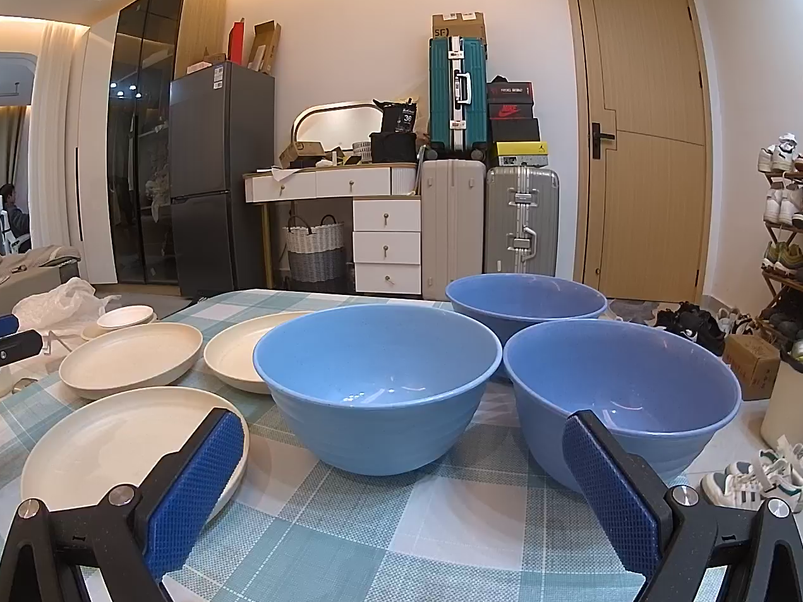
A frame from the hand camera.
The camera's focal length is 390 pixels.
For the large blue bowl seen at 376,388, is its width over 6.2 centimetres?
yes
depth of the wide beige dish seen at 155,354
No need to be exact.
47 centimetres
distance camera the large blue bowl seen at 376,388
No need to be exact.
37 centimetres
